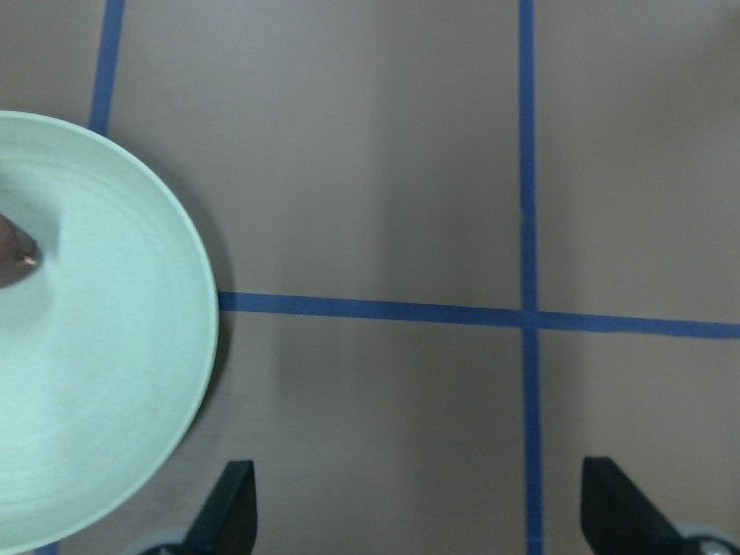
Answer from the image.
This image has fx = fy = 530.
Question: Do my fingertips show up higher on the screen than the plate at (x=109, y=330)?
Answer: no

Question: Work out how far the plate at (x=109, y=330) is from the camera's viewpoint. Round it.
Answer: 27 cm

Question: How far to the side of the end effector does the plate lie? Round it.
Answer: left by 14 cm

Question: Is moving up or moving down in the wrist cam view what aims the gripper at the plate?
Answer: up

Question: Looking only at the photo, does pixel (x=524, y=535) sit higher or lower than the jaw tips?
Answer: lower

